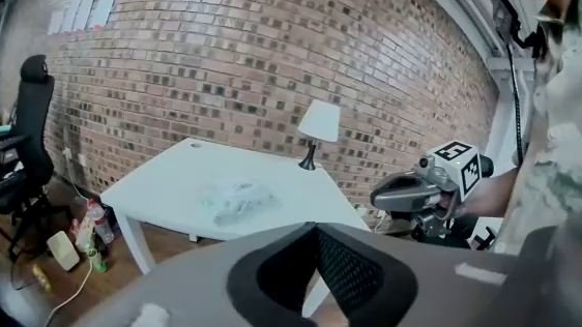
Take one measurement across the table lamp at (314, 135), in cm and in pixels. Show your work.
Physical span ≈ 17.2 cm
Edges: (299, 130), (333, 141)
Span in pixels = √((333 − 299)² + (141 − 130)²) = 36 px
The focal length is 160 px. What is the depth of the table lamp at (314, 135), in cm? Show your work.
Distance from the camera = focal length × physical span / span in pixels = 160 × 17.2 / 36 = 76.4 cm
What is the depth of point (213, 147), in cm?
72.3
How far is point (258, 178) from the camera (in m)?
0.592
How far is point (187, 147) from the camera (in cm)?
62.4
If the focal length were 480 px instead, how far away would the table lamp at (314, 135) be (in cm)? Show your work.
Distance from the camera = focal length × physical span / span in pixels = 480 × 17.2 / 36 = 229.3 cm
